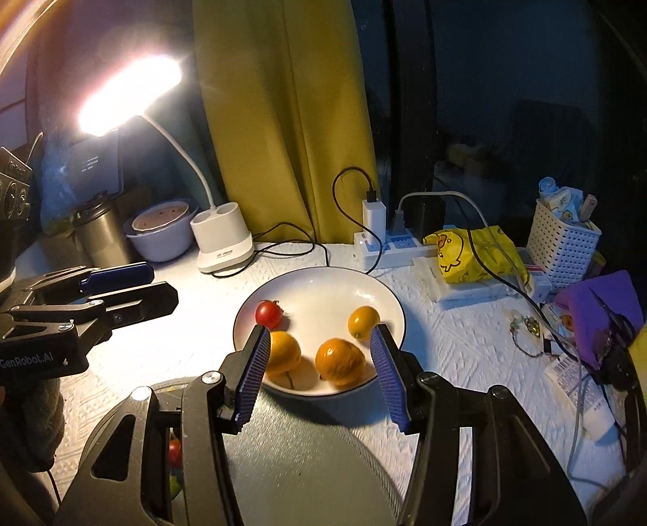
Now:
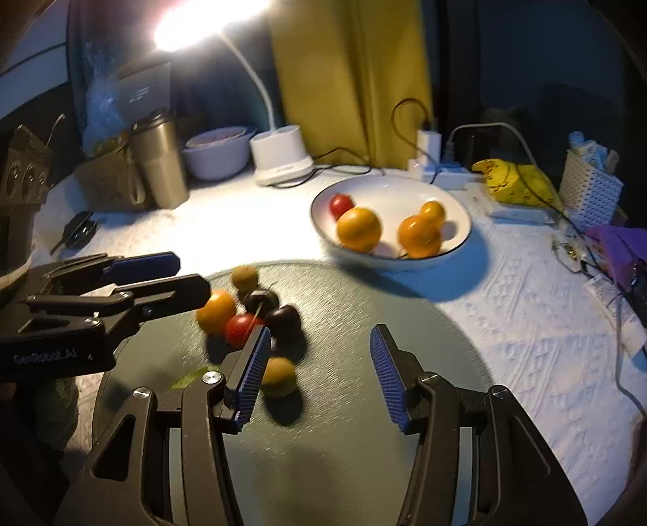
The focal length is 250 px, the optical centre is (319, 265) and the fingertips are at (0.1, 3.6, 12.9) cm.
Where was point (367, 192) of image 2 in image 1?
[300, 289]
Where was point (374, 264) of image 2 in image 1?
[293, 397]
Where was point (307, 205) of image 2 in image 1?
[241, 303]
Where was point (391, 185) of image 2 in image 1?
[326, 279]
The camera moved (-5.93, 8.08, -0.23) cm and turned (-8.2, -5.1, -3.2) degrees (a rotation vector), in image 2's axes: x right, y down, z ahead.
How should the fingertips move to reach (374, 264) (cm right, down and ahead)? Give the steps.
Match in image 1: (293, 397)
Lens distortion: too large to triangulate
Depth ~ 20.7 cm
Right of the camera = (x - centre x) * depth / focal length = (374 - 319) * 20.7 / 250 = 4.6 cm
Down from the camera = (y - centre y) * depth / focal length = (264 - 265) * 20.7 / 250 = -0.1 cm
Offset = (right, down, depth) - fingertips = (4.6, -0.1, 20.7) - (0.1, 3.6, 12.9) = (4.5, -3.7, 7.8) cm
Is that point where the fingertips would close? no
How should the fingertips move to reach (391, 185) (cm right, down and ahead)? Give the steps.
Match in image 1: (326, 279)
Lens distortion: too large to triangulate
Depth ~ 31.6 cm
Right of the camera ~ 9.7 cm
Down from the camera ~ -10.8 cm
Offset = (right, down, depth) - fingertips = (9.7, -10.8, 31.6) - (0.1, 3.6, 12.9) = (9.6, -14.4, 18.7) cm
Is that point where the fingertips would close? no
